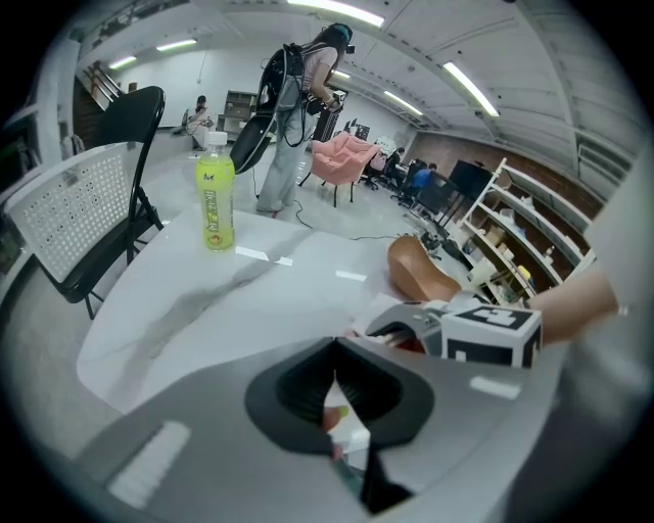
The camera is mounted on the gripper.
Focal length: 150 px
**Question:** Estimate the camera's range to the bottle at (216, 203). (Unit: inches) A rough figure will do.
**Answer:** roughly 8 in

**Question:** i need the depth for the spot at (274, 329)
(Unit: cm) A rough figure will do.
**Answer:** roughly 22 cm

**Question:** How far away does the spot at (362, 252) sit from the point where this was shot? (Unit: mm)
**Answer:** roughly 465 mm

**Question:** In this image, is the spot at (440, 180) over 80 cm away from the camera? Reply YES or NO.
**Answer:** YES

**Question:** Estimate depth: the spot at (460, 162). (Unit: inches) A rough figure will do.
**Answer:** roughly 100 in

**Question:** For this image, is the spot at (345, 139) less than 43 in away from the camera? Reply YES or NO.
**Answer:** NO

